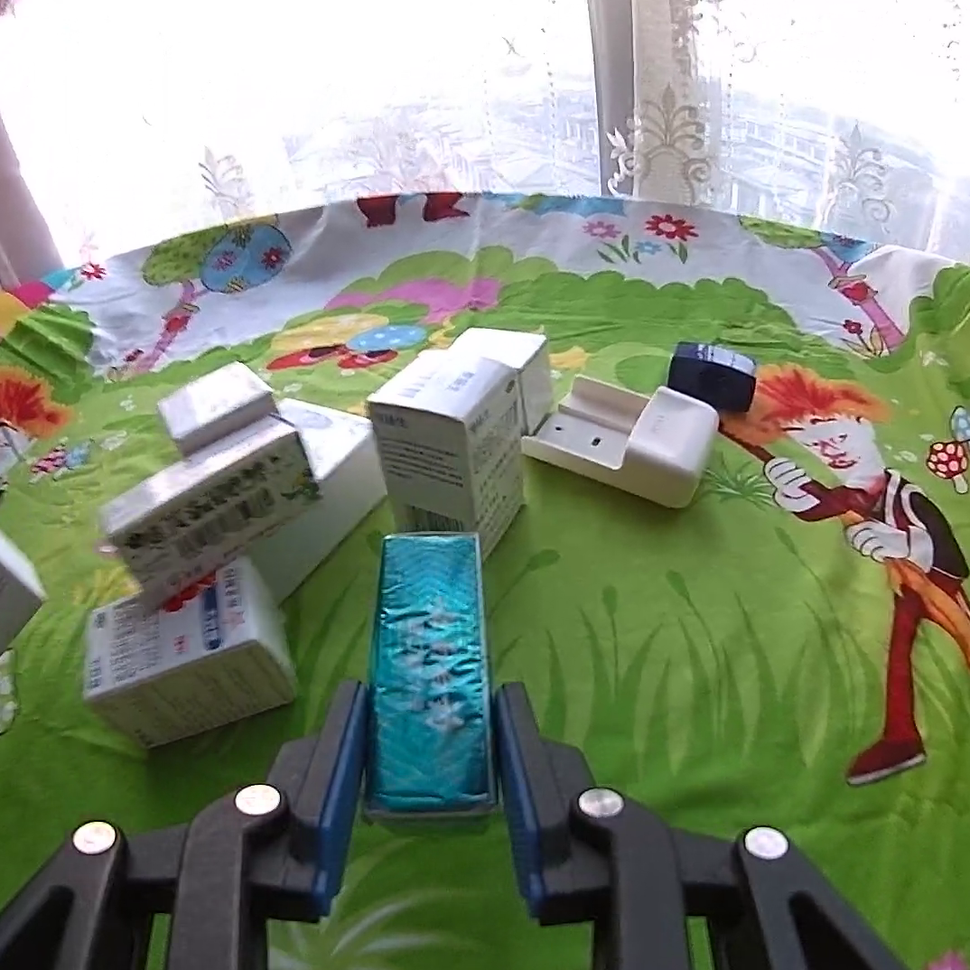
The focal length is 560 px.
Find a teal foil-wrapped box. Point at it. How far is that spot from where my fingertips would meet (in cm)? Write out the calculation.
Where the fingertips would meet: at (436, 704), depth: about 12.9 cm
Teal foil-wrapped box: at (432, 769), depth: about 10.4 cm
Ahead = object depth - fingertip depth = 10.4 - 12.9 = -2.5 cm
Right of the fingertips: about -0.1 cm
Down from the fingertips: about 0.7 cm
Total distance = sqrt(ahead^2 + right^2 + down^2) = sqrt((-2.5)^2 + (-0.1)^2 + 0.7^2) = 2.6 cm
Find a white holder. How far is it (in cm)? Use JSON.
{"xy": [648, 447], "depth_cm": 21.6}
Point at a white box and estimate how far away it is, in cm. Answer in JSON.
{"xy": [165, 676], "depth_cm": 15.9}
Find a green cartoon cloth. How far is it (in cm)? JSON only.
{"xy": [883, 647], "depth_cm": 16.2}
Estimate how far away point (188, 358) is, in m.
0.404
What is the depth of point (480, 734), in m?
0.109
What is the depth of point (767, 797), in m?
0.140
